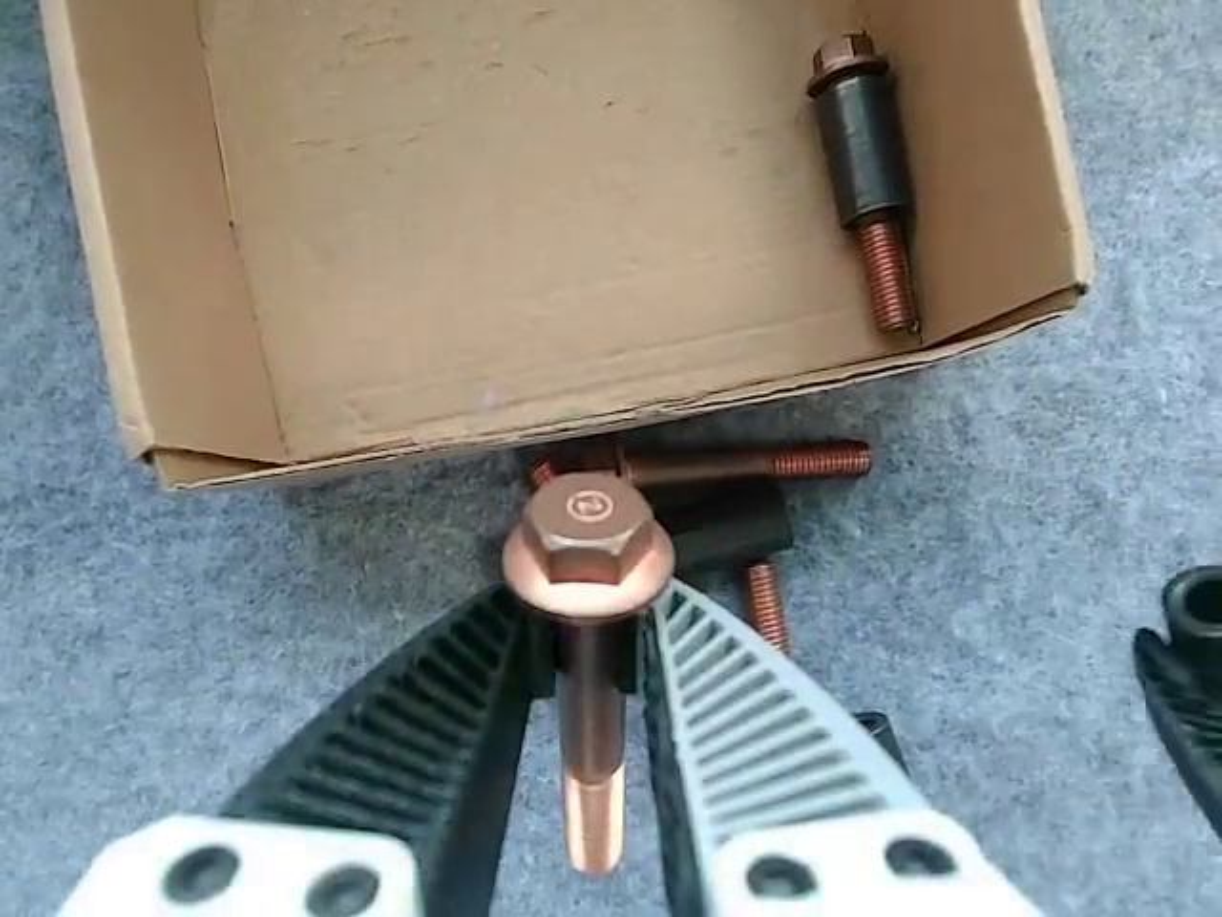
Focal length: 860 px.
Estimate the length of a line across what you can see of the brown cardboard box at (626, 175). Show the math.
True size ≈ 17.7 cm
Edges: (84, 249), (1064, 116)
Apparent size = √((1064 − 84)² + (249 − 116)²) = 989 px
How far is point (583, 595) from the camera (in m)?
0.109
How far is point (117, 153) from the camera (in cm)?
16.7
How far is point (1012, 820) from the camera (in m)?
0.207
